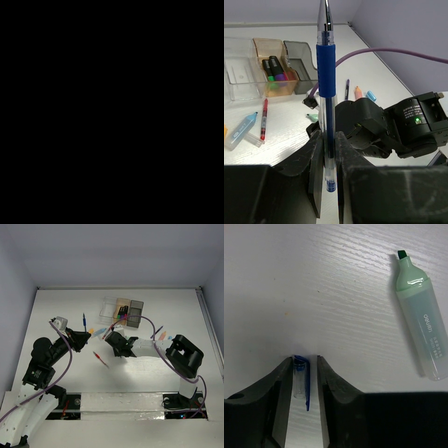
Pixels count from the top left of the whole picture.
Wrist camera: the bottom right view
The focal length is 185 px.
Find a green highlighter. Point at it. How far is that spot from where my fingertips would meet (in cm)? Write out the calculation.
Where the fingertips would meet: at (304, 361), depth ≈ 14.9 cm
Green highlighter: at (422, 329), depth ≈ 13.8 cm
Ahead = object depth − fingertip depth = 13.8 − 14.9 = -1.1 cm
Right of the fingertips ≈ 8.9 cm
Down from the fingertips ≈ -2.5 cm
Total distance = √(ahead² + right² + down²) = √((-1.1)² + 8.9² + (-2.5)²) = 9.3 cm
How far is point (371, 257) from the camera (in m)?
0.134
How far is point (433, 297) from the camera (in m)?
0.131
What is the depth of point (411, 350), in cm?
15.2
